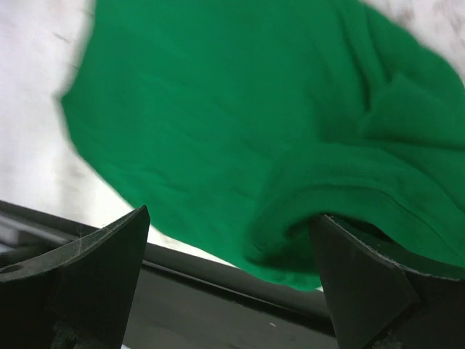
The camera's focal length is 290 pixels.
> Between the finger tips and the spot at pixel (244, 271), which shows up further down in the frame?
The spot at pixel (244, 271) is further down in the frame.
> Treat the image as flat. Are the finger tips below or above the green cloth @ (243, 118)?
In the image, the finger tips are below the green cloth @ (243, 118).
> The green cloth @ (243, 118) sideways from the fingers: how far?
Estimate: 1.5 centimeters right.
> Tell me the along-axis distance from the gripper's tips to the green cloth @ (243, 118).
About 14.9 centimeters, forward only.
